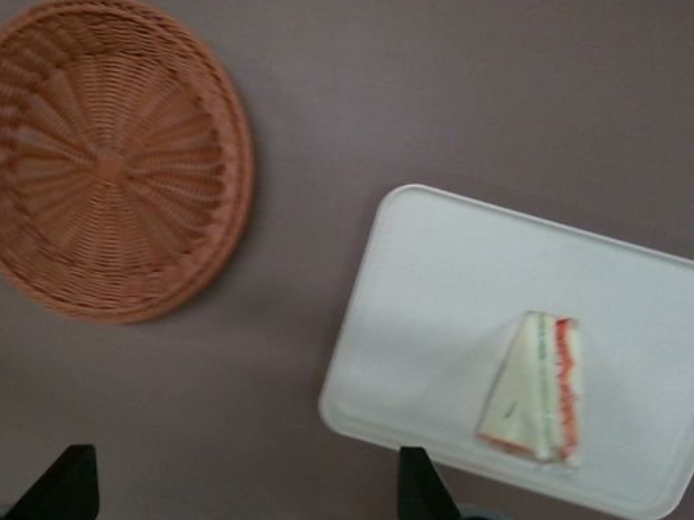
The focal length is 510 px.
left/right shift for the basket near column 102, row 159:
17.5 cm left
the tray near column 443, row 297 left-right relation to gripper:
Right
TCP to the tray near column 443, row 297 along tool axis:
34.6 cm
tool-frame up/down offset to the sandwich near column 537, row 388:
10.5 cm down
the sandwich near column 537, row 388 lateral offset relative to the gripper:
26.3 cm right
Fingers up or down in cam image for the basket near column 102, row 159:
Up
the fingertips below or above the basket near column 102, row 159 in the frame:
Below
